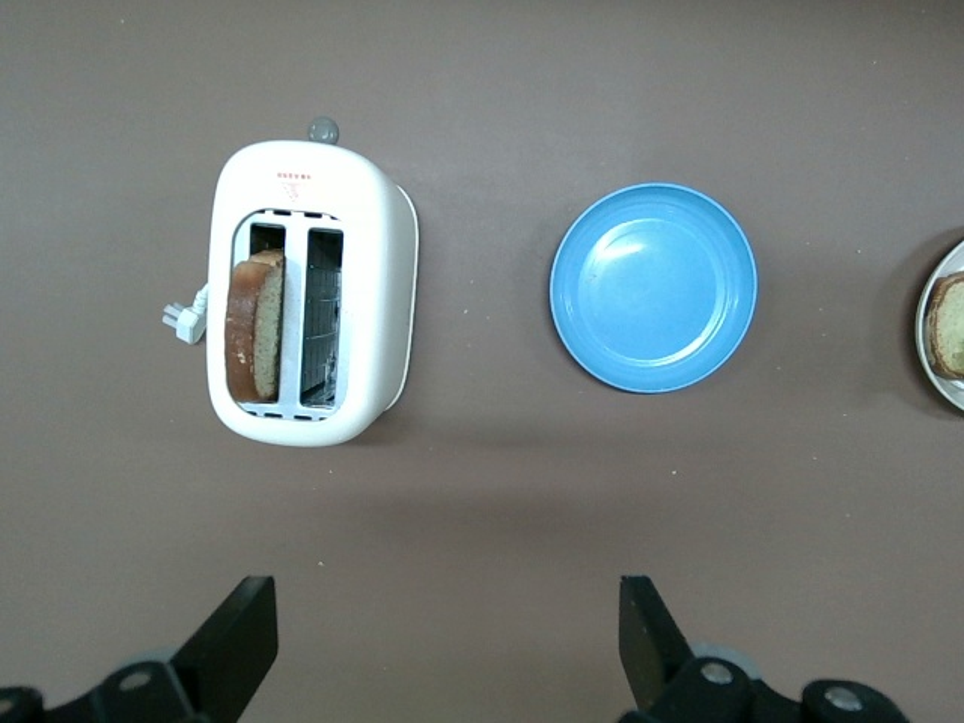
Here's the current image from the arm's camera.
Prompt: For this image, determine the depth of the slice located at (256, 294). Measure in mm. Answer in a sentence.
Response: From the viewpoint of this photo, the slice located at (256, 294) is 376mm away.

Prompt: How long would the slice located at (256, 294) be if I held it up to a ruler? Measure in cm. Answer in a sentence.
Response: Measured along its longest side, the slice located at (256, 294) is about 10.2cm.

